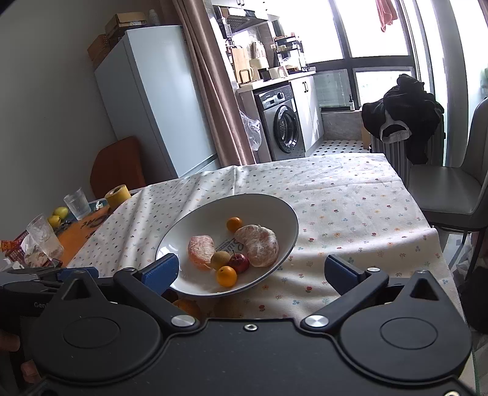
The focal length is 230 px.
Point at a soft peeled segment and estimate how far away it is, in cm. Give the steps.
Position in the image: (260, 241)
Edges: (247, 251), (275, 234)
Apparent size = √((275 - 247)² + (251 - 234)²) = 33 px
Real size ≈ 4.2 cm
Depth = focal length × real size / apparent size = 230 × 4.2 / 33 = 29.3 cm
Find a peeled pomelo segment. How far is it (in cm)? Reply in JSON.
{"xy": [200, 245], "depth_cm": 32.0}
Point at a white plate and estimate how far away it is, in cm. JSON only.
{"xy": [270, 212], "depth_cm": 34.3}
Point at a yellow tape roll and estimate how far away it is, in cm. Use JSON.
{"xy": [116, 197], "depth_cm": 60.2}
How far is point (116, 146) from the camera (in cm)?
117.0
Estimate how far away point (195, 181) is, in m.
0.610
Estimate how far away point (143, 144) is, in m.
1.143
